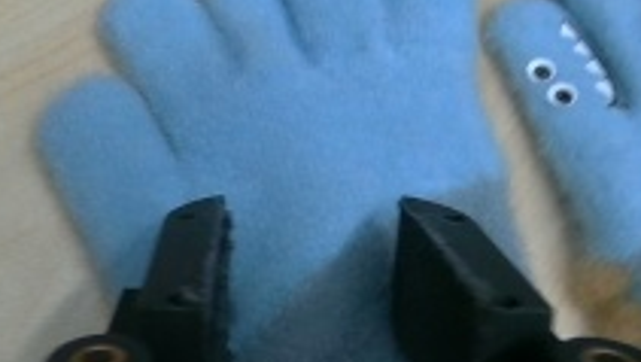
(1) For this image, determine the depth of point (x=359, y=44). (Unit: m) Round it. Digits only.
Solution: 0.14
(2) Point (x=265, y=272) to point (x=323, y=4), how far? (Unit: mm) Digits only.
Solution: 66
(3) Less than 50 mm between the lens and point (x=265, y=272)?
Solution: no
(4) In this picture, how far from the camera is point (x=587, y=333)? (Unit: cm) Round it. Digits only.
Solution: 12
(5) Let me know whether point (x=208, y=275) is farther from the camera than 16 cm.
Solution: no
